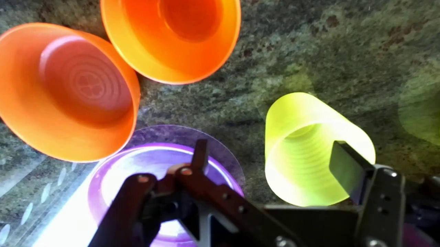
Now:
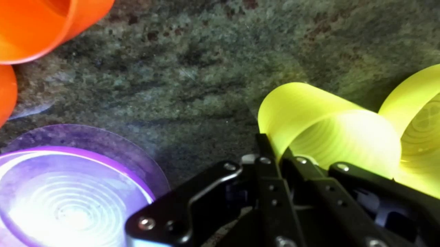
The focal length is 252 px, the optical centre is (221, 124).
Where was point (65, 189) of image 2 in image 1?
hidden
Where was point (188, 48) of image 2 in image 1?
[276, 61]
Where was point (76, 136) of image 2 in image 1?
[177, 135]
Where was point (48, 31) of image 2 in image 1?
[182, 55]
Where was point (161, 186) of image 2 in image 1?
[241, 177]
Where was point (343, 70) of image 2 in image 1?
[413, 75]
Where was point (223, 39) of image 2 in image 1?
[307, 53]
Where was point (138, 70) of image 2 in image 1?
[233, 80]
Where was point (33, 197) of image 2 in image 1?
hidden
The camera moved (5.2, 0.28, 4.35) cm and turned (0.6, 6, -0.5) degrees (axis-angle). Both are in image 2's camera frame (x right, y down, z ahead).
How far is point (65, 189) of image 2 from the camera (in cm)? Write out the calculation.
Match in image 1: hidden, so can't triangulate
Estimated depth ~ 24.4 cm
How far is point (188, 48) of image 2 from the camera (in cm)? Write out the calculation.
Match in image 1: (276, 61)
Lens distortion: small
Corrected for the turn = (276, 61) rotated by (-0.6, -6, 0.5) degrees = (249, 65)
Parallax in x = 249 - 188 = 61 px
Pixels from centre = 249 - 221 = 28 px
Depth = (focal length * move right - pixels from centre * move ahead) / parallax = (252 * 5.2 - 28 * 4.35) / 61 = (1310.4 - 121.8) / 61 = 1188.6 / 61 = 19.5 cm
